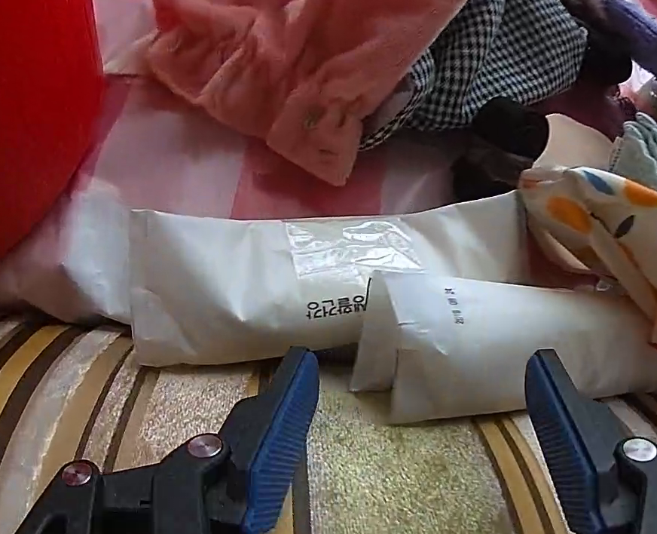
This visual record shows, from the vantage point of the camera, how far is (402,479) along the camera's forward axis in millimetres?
109

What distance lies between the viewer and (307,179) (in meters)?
0.18

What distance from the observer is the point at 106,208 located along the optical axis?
0.504ft

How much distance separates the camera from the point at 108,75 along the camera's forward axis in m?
0.17

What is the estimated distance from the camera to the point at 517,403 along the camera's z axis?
13.2cm

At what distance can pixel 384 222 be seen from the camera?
0.15m

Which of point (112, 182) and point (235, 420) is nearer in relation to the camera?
point (235, 420)

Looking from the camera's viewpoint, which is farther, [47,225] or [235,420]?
[47,225]

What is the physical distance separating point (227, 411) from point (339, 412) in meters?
0.03

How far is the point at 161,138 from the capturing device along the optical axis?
167mm

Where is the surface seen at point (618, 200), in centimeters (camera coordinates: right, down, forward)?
(9.2, -2.1, 12.6)

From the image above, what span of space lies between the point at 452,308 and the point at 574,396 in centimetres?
4.3

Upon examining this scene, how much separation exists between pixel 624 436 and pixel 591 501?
0.02m

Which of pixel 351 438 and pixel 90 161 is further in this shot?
pixel 90 161

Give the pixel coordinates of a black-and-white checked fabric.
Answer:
[494, 53]

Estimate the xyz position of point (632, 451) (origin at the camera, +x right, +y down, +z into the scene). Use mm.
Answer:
(54, 36, 67)

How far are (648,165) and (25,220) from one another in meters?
0.25

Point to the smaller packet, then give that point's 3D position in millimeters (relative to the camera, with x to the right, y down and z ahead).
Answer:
[502, 355], at (49, 26, 124)

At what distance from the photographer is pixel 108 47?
17.6 cm
